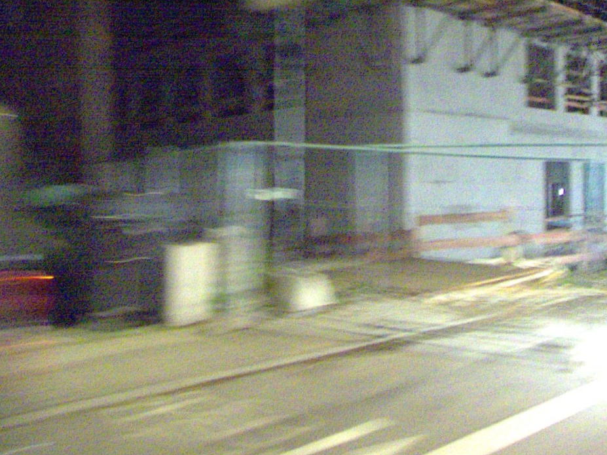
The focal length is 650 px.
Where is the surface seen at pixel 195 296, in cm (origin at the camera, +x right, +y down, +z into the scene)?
(-122, 75, 732)

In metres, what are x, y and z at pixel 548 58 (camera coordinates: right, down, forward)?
(8.42, -5.60, 22.38)

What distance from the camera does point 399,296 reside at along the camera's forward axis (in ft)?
30.2

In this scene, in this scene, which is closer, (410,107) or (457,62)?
(410,107)

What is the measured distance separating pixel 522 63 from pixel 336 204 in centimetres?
849

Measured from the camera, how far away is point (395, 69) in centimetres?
1875

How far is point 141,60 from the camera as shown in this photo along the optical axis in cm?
2692

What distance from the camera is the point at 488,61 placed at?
21427mm

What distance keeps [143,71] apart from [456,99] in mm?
15121

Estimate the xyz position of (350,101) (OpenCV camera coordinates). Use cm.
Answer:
(144, -375, 2003)

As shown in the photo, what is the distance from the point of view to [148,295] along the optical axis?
6907mm

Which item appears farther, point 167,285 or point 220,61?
point 220,61

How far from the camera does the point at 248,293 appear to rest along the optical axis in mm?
8000

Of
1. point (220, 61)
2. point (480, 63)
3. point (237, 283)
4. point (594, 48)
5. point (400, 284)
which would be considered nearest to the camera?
point (237, 283)

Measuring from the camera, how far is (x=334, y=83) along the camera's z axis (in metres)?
20.5

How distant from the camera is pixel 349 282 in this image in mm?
10030

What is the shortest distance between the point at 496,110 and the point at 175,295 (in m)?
17.2

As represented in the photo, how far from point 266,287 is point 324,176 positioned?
507 inches

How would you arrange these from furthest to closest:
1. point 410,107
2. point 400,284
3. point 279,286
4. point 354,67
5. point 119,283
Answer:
point 354,67
point 410,107
point 400,284
point 279,286
point 119,283

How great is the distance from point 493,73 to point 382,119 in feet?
15.9

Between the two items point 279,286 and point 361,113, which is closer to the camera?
point 279,286

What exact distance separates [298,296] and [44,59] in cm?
731

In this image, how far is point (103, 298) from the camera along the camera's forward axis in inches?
261
